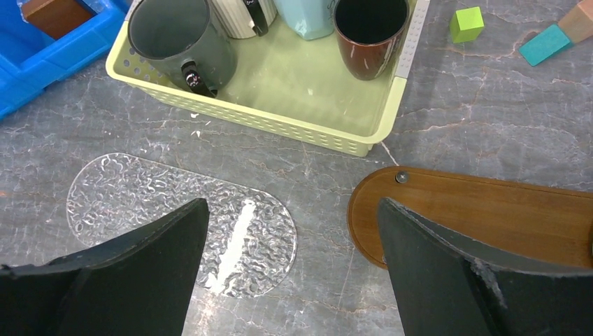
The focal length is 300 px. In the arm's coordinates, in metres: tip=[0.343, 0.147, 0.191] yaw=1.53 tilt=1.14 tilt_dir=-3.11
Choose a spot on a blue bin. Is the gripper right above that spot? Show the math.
Blue bin: at (42, 59)
Spot straight below the gripper: (319, 225)
Gap right in the picture ≈ -0.328 m
Gap up in the picture ≈ 0.197 m
Picture right, in the arm's axes = (cos(yaw), sin(yaw)) = (cos(1.53), sin(1.53)) = (0.041, 0.999)
Picture up, in the arm's axes = (-sin(yaw), cos(yaw)) = (-0.999, 0.041)
Move = gap right × picture right + gap up × picture up = -0.328 × (0.041, 0.999) + 0.197 × (-0.999, 0.041) = (-0.210, -0.320) m
Target = tip + move = (0.343, 0.147) + (-0.210, -0.320) = (0.133, -0.173) m
Distance to move = √((-0.210)² + (-0.320)²) = 0.383 m
Lined up (within 0.02 m)? 0.383 ≥ 0.02, so no
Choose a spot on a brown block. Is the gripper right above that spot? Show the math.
Brown block: at (56, 15)
Spot straight below the gripper: (319, 225)
Gap right in the picture ≈ -0.306 m
Gap up in the picture ≈ 0.246 m
Picture right, in the arm's axes = (cos(yaw), sin(yaw)) = (cos(1.53), sin(1.53)) = (0.041, 0.999)
Picture up, in the arm's axes = (-sin(yaw), cos(yaw)) = (-0.999, 0.041)
Move = gap right × picture right + gap up × picture up = -0.306 × (0.041, 0.999) + 0.246 × (-0.999, 0.041) = (-0.258, -0.296) m
Target = tip + move = (0.343, 0.147) + (-0.258, -0.296) = (0.085, -0.149) m
Distance to move = √((-0.258)² + (-0.296)²) = 0.393 m
Lined up (within 0.02 m)? 0.393 ≥ 0.02, so no
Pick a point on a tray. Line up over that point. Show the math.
Tray: at (293, 94)
Spot straight below the gripper: (319, 225)
Gap right in the picture ≈ -0.027 m
Gap up in the picture ≈ 0.152 m
Picture right, in the arm's axes = (cos(yaw), sin(yaw)) = (cos(1.53), sin(1.53)) = (0.041, 0.999)
Picture up, in the arm's axes = (-sin(yaw), cos(yaw)) = (-0.999, 0.041)
Move = gap right × picture right + gap up × picture up = -0.027 × (0.041, 0.999) + 0.152 × (-0.999, 0.041) = (-0.153, -0.021) m
Target = tip + move = (0.343, 0.147) + (-0.153, -0.021) = (0.190, 0.126) m
Distance to move = √((-0.153)² + (-0.021)²) = 0.154 m
Lined up before moving (within 0.02 m)? 0.154 ≥ 0.02, so no
